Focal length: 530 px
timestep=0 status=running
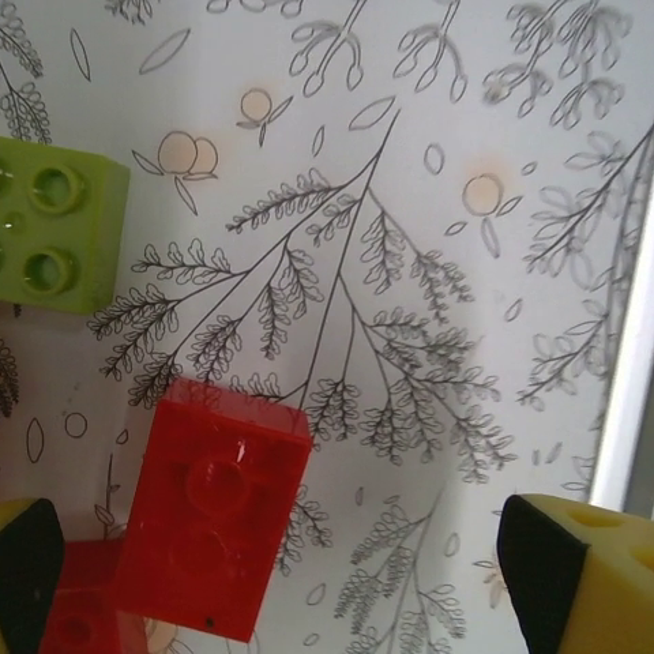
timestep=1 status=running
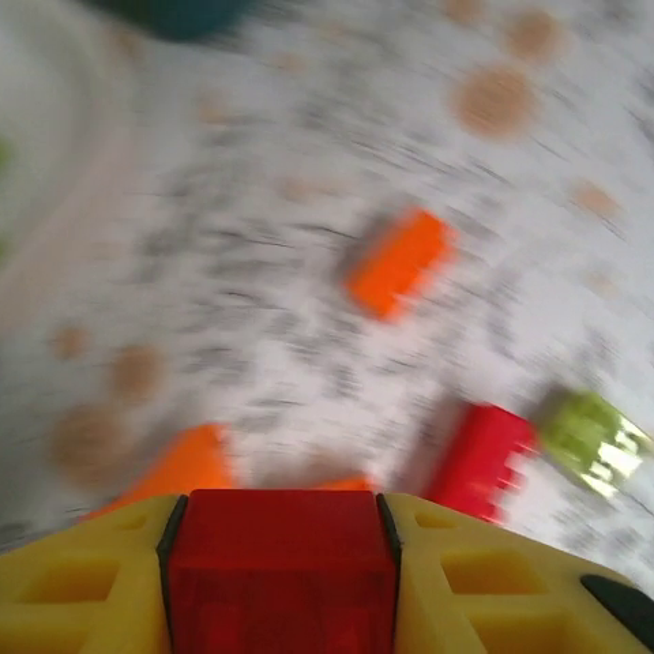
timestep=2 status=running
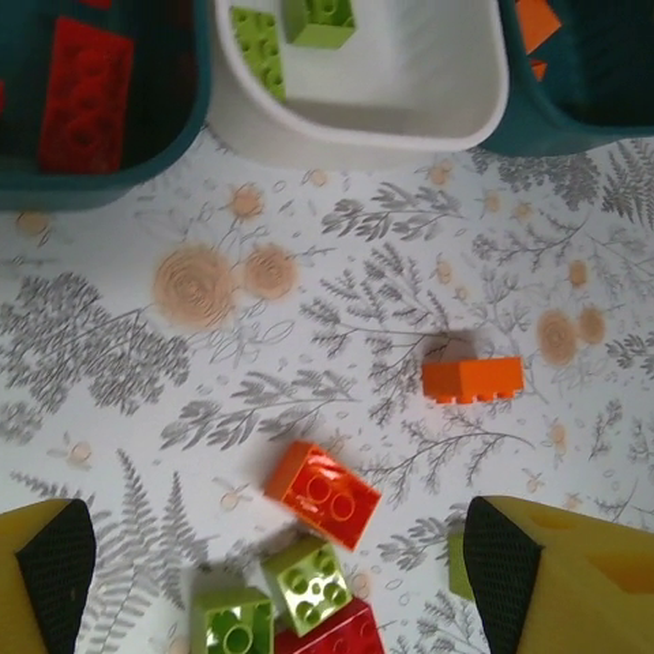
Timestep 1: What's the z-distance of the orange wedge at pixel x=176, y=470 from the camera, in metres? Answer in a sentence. That's 0.219 m.
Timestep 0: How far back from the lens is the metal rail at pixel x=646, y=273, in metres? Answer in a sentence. It's roughly 0.122 m from the lens.
